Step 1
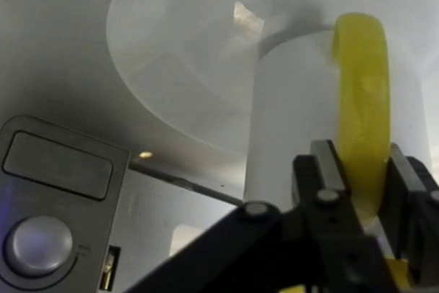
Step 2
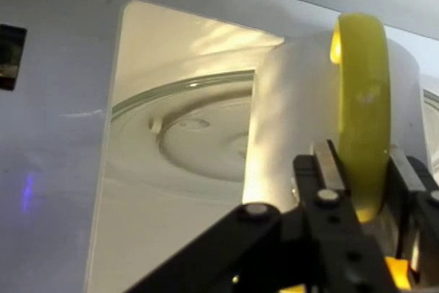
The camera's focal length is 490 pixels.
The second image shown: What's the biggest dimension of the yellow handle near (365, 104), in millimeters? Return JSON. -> {"estimate_mm": 73}
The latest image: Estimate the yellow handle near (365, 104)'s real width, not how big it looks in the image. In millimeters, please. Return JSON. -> {"estimate_mm": 17}
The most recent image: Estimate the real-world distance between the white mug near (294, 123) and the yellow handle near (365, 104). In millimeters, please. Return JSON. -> {"estimate_mm": 32}
